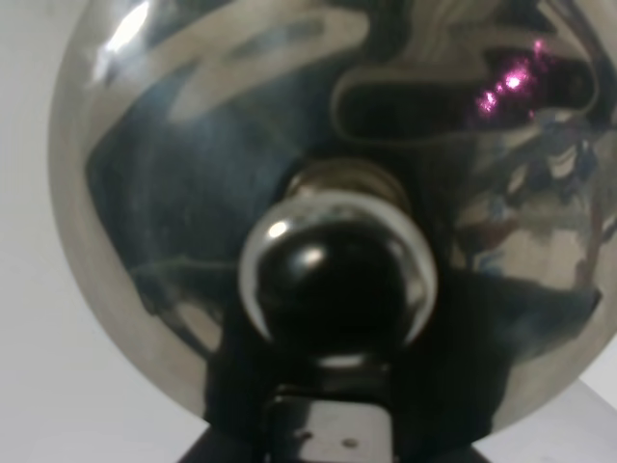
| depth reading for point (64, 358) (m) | 0.394 |
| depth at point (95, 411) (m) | 0.399 |
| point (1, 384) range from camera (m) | 0.386 |
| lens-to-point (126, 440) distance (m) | 0.398 |
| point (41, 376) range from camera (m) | 0.391 |
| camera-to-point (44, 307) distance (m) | 0.384 |
